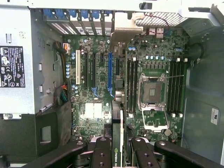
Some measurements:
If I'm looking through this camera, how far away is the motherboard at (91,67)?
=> approximately 361 mm
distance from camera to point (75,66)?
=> approximately 358 mm
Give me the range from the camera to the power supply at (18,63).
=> approximately 213 mm
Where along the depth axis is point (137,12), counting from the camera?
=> approximately 209 mm
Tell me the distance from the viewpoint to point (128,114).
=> approximately 373 mm
